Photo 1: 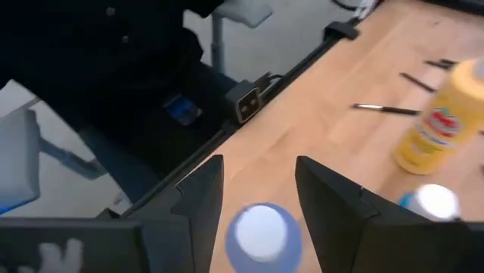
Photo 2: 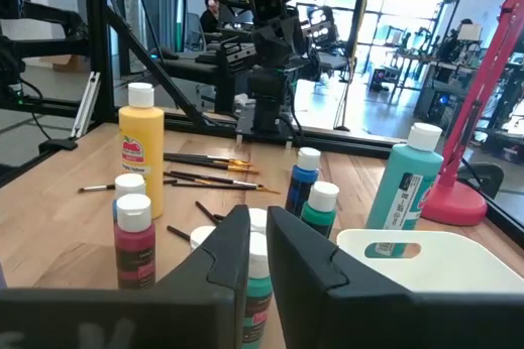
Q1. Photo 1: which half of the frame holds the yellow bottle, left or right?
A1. Right.

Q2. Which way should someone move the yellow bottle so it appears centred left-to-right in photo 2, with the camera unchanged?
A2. Right.

